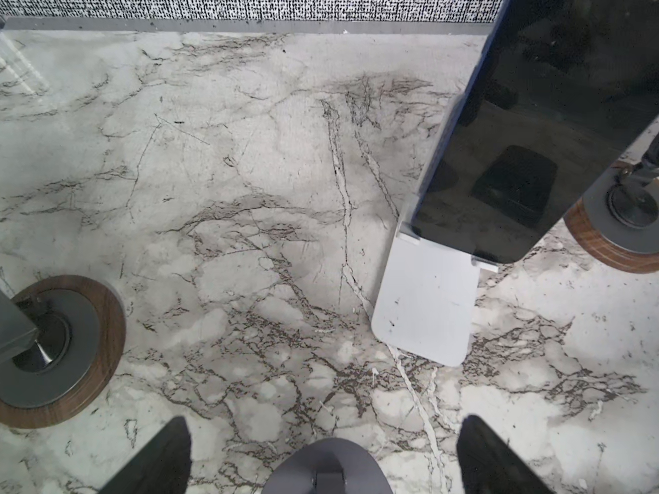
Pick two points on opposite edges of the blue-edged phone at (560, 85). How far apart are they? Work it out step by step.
Real span ≈ 7.7 cm
Opposite edges: (496, 23), (625, 148)
Apparent span = √((625 − 496)² + (148 − 23)²) = 180 px
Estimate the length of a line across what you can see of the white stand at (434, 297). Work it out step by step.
Real span ≈ 6.6 cm
Opposite edges: (382, 279), (473, 311)
Apparent span = √((473 − 382)² + (311 − 279)²) = 96 px
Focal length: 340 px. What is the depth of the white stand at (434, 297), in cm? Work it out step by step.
Distance = focal length × real span / apparent span = 340 × 6.6 / 96 = 23.4 cm
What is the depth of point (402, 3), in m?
0.368
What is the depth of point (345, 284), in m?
0.252
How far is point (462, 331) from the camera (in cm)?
23.3
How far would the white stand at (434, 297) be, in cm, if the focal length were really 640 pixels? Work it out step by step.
Distance = focal length × real span / apparent span = 640 × 6.6 / 96 = 44.0 cm
